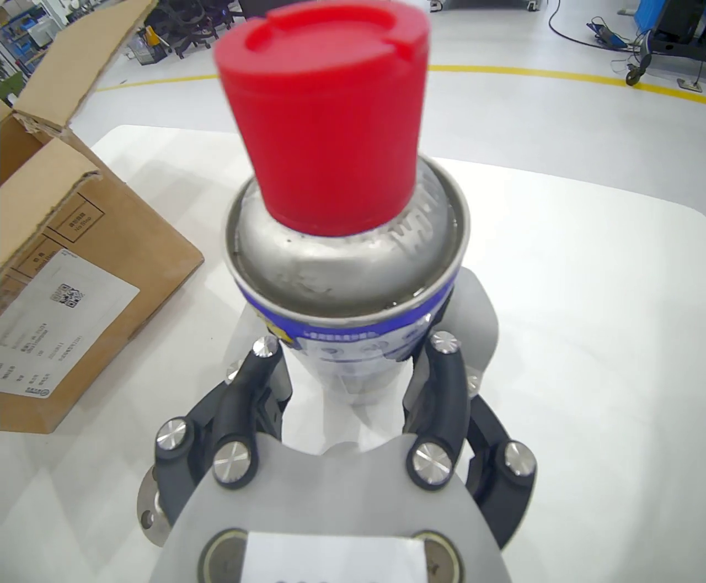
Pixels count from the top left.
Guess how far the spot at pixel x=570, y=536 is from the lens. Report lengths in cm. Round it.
13 centimeters.

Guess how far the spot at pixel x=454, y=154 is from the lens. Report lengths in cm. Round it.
120 centimeters.

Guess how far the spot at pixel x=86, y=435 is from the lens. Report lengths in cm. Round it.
23 centimeters.

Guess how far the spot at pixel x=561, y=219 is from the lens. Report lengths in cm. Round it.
22 centimeters.

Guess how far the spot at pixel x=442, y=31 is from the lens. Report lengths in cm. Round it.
199 centimeters.

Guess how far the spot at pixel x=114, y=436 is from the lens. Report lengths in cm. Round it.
22 centimeters.

